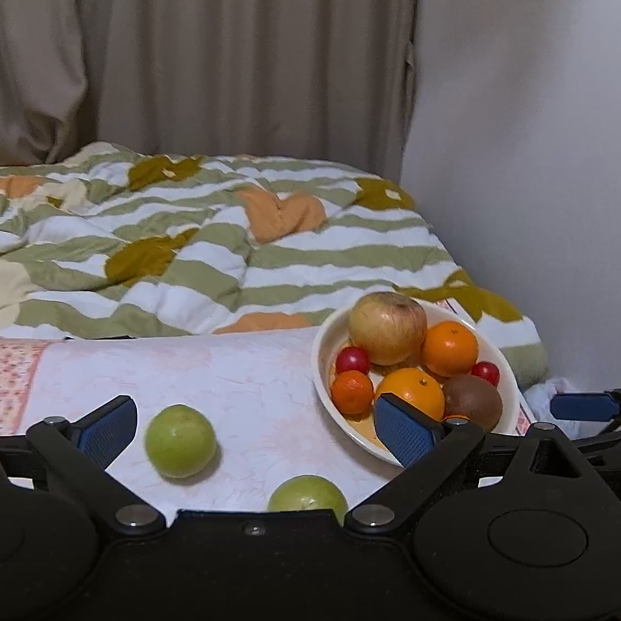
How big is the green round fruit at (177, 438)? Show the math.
Actual size ~ 5.0 cm
Edges: (159, 412), (200, 471)
Apparent size = sqrt((200 - 159)**2 + (471 - 412)**2) = 72 px
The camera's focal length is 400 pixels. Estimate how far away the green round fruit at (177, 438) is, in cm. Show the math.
Depth = focal length * actual size / apparent size = 400 * 5.0 / 72 = 27.8 cm
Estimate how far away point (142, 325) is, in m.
0.605
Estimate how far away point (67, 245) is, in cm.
80.1
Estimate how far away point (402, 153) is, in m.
1.305
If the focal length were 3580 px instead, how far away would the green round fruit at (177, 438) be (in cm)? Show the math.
Depth = focal length * actual size / apparent size = 3580 * 5.0 / 72 = 248.6 cm
